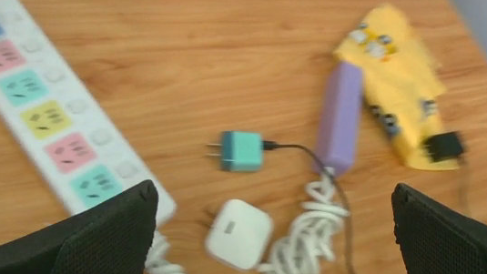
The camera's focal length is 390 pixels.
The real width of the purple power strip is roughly 4.6 centimeters.
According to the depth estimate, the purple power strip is 47.1 centimeters from the camera.
